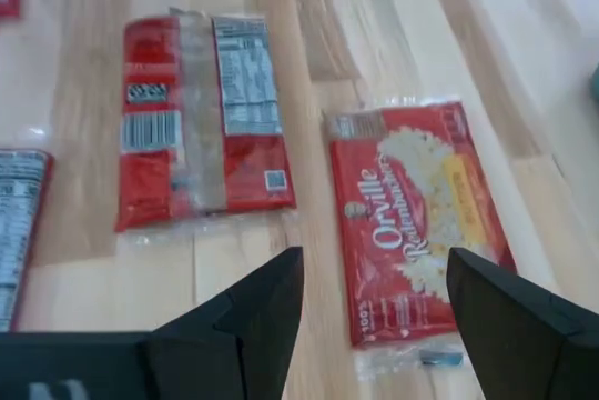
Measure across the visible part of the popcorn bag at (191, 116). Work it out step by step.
True span ≈ 9.9 cm
Opposite edges: (122, 126), (276, 104)
Apparent span = √((276 - 122)² + (126 - 104)²) = 156 px
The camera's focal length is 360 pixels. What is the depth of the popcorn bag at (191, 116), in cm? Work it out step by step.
Distance = focal length × true span / apparent span = 360 × 9.9 / 156 = 22.8 cm
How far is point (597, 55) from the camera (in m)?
0.321
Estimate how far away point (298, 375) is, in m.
0.189
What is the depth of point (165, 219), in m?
0.212
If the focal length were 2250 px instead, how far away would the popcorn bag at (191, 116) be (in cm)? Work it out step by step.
Distance = focal length × true span / apparent span = 2250 × 9.9 / 156 = 142.8 cm
